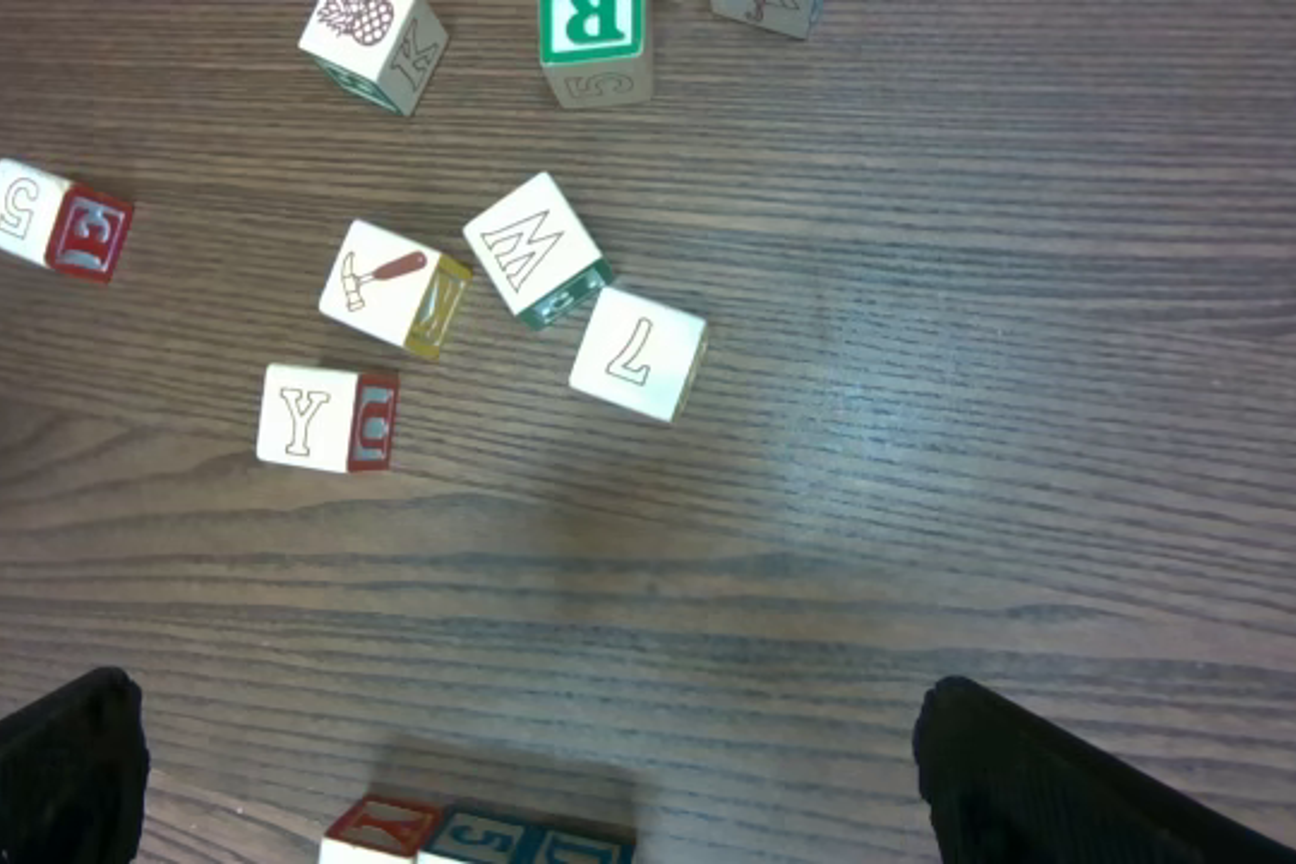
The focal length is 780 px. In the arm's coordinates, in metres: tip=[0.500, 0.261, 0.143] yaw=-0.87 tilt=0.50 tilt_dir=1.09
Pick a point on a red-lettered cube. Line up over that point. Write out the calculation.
Red-lettered cube: at (387, 829)
Spot straight below the gripper: (646, 557)
Error right in the image ≈ -0.076 m
Error up in the image ≈ -0.082 m
Image right, in the arm's axes = (cos(yaw), sin(yaw)) = (cos(-0.87), sin(-0.87)) = (0.645, -0.764)
Image up, in the arm's axes = (-sin(yaw), cos(yaw)) = (0.764, 0.645)
Move = error right · image right + error up · image up = -0.076 · (0.645, -0.764) + (-0.082) · (0.764, 0.645) = (-0.112, 0.005) m
Goal = tip + move = (0.500, 0.261) + (-0.112, 0.005) = (0.388, 0.266) m
Distance to move = √((-0.112)² + 0.005²) = 0.112 m
Lined up to begin with (within 0.02 m)? 0.112 ≥ 0.02, so no
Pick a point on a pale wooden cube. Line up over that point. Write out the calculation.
Pale wooden cube: at (375, 39)
Spot straight below the gripper: (646, 557)
Error right in the image ≈ -0.080 m
Error up in the image ≈ 0.155 m
Image right, in the arm's axes = (cos(yaw), sin(yaw)) = (cos(-0.87), sin(-0.87)) = (0.645, -0.764)
Image up, in the arm's axes = (-sin(yaw), cos(yaw)) = (0.764, 0.645)
Move = error right · image right + error up · image up = -0.080 · (0.645, -0.764) + 0.155 · (0.764, 0.645) = (0.067, 0.161) m
Goal = tip + move = (0.500, 0.261) + (0.067, 0.161) = (0.567, 0.422) m
Distance to move = √(0.067² + 0.161²) = 0.174 m
Lined up to begin with (within 0.02 m)? 0.174 ≥ 0.02, so no
